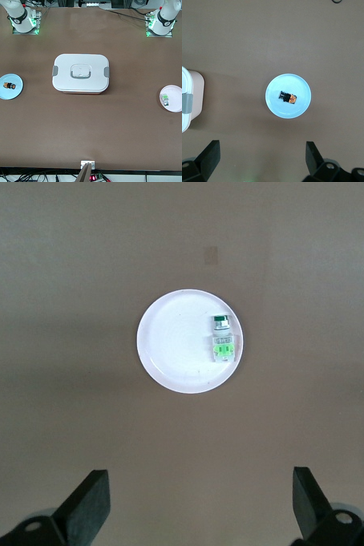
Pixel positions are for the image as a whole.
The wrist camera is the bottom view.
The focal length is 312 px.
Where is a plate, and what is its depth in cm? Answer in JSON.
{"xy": [174, 342], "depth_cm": 55.5}
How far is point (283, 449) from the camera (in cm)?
61.3
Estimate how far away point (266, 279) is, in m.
0.54
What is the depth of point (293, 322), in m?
0.56
